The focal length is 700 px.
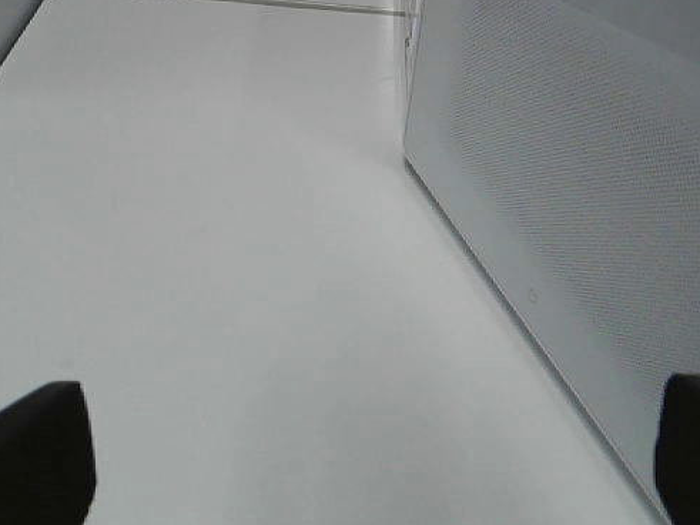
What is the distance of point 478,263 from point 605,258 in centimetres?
13.2

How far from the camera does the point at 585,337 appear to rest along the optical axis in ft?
1.27

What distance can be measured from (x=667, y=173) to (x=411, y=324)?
19.1cm

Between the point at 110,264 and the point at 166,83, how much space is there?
20.0 cm

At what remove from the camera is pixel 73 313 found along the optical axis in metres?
0.44

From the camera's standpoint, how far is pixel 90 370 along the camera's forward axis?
16.38 inches

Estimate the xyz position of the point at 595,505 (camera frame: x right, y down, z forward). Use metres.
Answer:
(0.128, 0.127, 0.369)

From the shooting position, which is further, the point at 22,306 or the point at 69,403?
the point at 22,306

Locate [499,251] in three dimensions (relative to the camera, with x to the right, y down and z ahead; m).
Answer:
(0.096, -0.007, 0.448)

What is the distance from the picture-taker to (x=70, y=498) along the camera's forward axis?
0.12 metres

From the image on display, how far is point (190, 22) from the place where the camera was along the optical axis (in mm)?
661

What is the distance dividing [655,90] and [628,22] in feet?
0.10

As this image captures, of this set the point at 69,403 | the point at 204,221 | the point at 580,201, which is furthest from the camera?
the point at 204,221

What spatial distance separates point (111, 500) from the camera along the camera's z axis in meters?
0.37

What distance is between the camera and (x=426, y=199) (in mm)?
516

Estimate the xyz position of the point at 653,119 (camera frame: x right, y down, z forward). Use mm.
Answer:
(130, -61, 296)

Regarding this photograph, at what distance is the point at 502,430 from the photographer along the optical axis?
0.40 meters

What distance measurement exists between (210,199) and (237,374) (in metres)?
0.15

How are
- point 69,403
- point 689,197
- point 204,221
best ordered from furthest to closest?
point 204,221
point 689,197
point 69,403

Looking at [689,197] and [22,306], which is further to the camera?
[22,306]

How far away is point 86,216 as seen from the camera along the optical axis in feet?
1.63

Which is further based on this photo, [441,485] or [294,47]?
[294,47]

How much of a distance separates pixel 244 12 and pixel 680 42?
19.24 inches
